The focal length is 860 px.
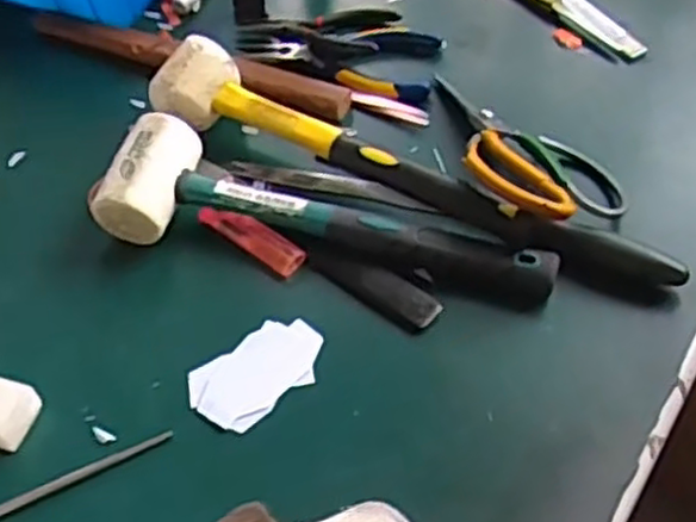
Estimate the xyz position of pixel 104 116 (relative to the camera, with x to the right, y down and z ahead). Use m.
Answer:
(-0.181, -0.107, 0.640)

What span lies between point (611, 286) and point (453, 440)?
0.142 meters

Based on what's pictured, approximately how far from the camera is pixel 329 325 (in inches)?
19.81

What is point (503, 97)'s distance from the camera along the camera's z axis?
2.205 ft

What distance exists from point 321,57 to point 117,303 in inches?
9.90

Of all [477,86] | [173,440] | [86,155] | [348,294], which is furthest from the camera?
[477,86]

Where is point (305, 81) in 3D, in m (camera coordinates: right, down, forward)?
(-0.031, -0.130, 0.623)

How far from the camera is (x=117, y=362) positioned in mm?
503

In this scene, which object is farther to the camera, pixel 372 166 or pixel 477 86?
pixel 477 86

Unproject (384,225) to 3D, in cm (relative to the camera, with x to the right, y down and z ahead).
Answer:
(2.2, -2.1, 52.1)

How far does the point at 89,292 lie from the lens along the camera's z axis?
1.766 ft

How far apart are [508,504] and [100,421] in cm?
22.6

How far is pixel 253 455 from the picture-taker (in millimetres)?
461

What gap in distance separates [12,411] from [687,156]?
45.7 centimetres

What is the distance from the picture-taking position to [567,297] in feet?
1.692

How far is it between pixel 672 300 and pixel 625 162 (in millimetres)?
133

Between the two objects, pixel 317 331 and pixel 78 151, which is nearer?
pixel 317 331

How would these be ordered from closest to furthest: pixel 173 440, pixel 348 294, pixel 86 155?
pixel 173 440 → pixel 348 294 → pixel 86 155

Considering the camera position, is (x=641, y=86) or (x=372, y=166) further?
(x=641, y=86)

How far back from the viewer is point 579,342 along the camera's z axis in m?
0.498

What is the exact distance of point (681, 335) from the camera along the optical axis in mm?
489

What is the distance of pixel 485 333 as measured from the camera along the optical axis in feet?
1.650

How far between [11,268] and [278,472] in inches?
9.09
